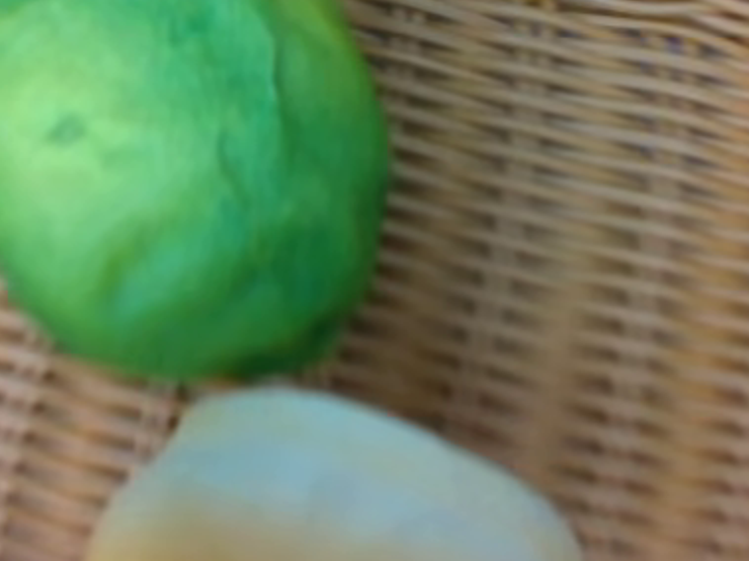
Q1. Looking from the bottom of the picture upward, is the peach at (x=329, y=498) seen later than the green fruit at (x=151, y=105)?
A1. no

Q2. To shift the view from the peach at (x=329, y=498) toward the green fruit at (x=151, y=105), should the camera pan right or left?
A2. left

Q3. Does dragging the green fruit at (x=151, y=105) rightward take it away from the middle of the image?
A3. no

